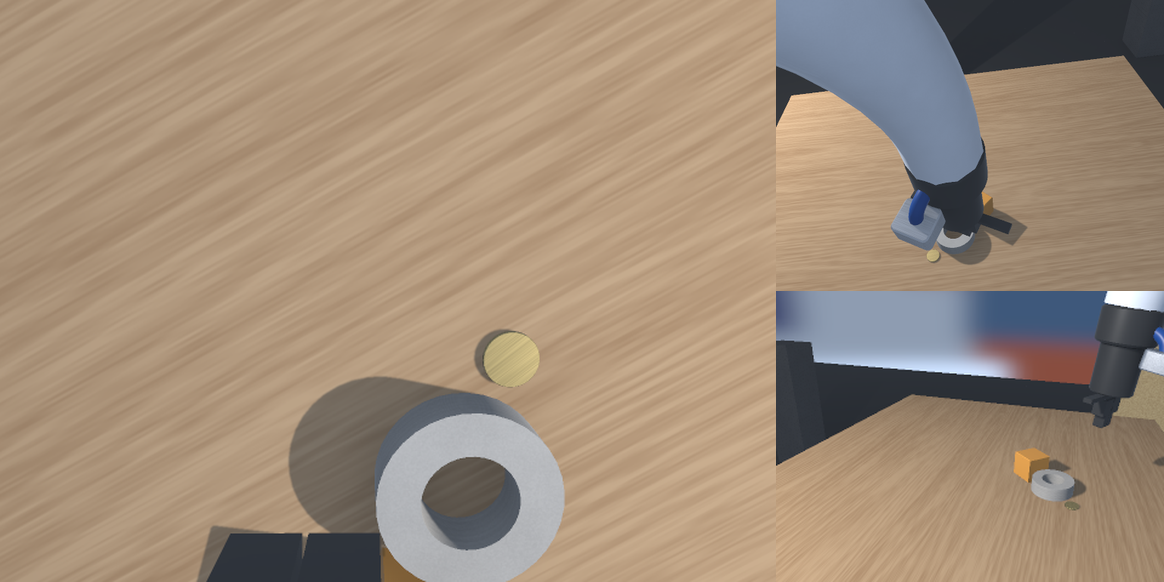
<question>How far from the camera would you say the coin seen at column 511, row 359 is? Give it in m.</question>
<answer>0.189</answer>
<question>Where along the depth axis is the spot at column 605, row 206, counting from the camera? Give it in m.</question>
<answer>0.185</answer>
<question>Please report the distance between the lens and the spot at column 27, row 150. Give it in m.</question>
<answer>0.173</answer>
